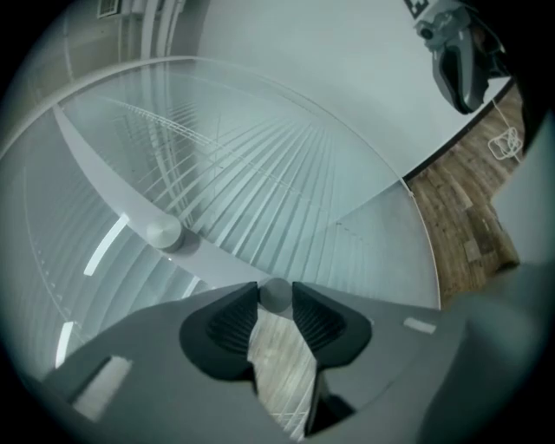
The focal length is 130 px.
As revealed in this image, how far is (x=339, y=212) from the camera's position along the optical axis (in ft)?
0.886

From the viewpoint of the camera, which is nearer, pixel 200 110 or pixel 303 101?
pixel 200 110

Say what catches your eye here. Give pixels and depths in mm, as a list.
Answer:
- small round knob [275,297]: 105 mm

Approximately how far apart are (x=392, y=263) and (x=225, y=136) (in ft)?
1.718

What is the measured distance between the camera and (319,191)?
271 millimetres

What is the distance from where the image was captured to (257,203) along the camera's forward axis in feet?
0.634

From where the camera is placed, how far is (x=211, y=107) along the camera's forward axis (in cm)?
26.4

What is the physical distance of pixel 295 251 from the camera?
185 millimetres

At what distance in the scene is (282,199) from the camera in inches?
8.54

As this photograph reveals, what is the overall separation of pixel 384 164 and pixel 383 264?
35.93 inches

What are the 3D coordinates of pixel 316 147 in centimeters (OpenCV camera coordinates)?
(11.9, -22.5, 36.4)

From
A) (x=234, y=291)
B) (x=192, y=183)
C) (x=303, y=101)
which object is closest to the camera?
(x=234, y=291)

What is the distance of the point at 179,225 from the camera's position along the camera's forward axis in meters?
0.090

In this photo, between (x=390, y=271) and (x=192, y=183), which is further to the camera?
(x=390, y=271)

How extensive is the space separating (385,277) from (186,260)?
385 mm

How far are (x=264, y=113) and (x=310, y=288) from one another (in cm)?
47.4

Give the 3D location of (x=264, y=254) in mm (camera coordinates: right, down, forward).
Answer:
(-17, 43, 164)

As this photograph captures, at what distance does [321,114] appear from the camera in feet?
2.040
